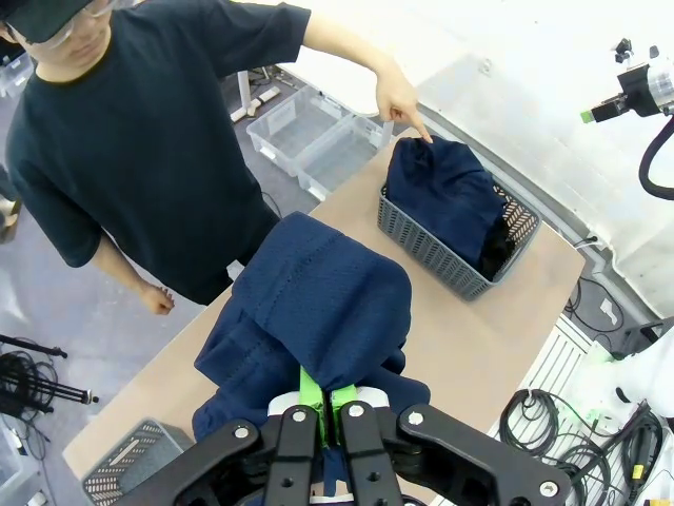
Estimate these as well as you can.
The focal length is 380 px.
closest to lens, the spot at pixel <130, 58> or the spot at pixel <392, 90>: The spot at pixel <130, 58>.
measured depth of the spot at pixel <70, 337>: 153.9cm.
the spot at pixel <98, 75> compared to the spot at pixel <65, 427>, nearer: The spot at pixel <98, 75>.
estimated depth of the spot at pixel <563, 297>: 78.6cm.
the spot at pixel <280, 119> camera range: 205.8cm.
true distance the spot at pixel <65, 427> to the spot at pixel <280, 119>: 199.2cm.
3D dist the spot at pixel <563, 297> to the spot at pixel <98, 75>: 100.9cm.
